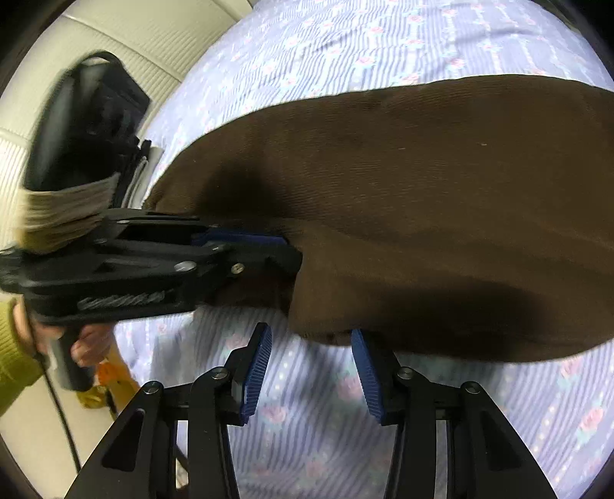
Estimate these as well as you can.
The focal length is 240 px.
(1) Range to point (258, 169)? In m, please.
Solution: Approx. 0.163 m
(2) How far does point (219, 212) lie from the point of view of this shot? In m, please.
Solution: Approx. 0.180 m
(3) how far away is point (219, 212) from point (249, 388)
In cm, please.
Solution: Approx. 14.6 cm
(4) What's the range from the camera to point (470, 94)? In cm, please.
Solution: Approx. 10.4 cm
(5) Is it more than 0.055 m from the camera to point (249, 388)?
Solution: Yes
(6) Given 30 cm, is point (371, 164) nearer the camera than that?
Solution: Yes
